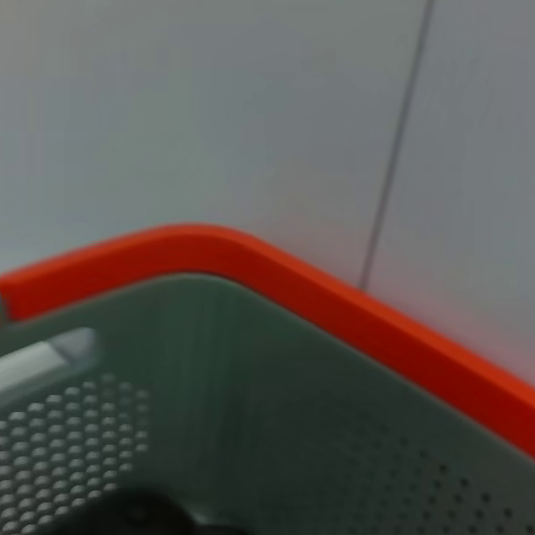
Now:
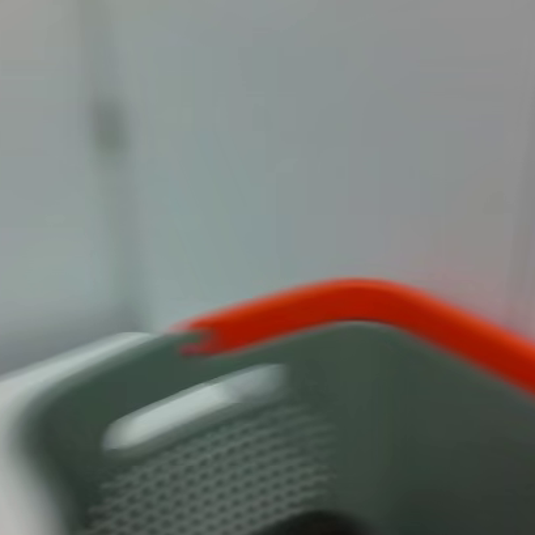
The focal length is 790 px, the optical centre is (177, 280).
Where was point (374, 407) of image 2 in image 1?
[203, 370]
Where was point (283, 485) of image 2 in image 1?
[94, 462]
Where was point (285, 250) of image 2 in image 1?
[109, 178]
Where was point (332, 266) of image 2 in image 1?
[162, 200]
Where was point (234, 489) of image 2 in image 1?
[38, 473]
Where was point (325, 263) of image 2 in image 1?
[153, 196]
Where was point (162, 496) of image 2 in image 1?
out of view
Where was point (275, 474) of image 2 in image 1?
[85, 451]
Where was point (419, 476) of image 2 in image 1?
[249, 444]
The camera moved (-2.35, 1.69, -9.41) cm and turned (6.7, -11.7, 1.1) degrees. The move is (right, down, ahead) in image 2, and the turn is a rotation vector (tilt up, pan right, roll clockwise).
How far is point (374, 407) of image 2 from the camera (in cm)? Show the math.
In image 1: (203, 370)
Lens distortion: small
Without the rotation = (203, 370) rotated by (-6.7, 11.7, -1.1) degrees = (373, 467)
Disparity in y = 467 − 407 = 60 px
Pixels from centre = 467 − 280 = 187 px
Depth = (focal length × move down − pixels from centre × move ahead) ÷ disparity = (790 × 1.69 − 187 × (-9.41)) ÷ 60 = (1335.1 − (-1759.67)) ÷ 60 = 3094.77 ÷ 60 = 51.6 cm
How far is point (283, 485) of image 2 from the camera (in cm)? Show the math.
In image 1: (94, 462)
Lens distortion: small
Without the rotation = (94, 462) rotated by (-6.7, 11.7, -1.1) degrees = (261, 563)
Disparity in y = 563 − 485 = 78 px
Pixels from centre = 563 − 280 = 283 px
Depth = (focal length × move down − pixels from centre × move ahead) ÷ disparity = (790 × 1.69 − 283 × (-9.41)) ÷ 78 = (1335.1 − (-2663.03)) ÷ 78 = 3998.13 ÷ 78 = 51.3 cm
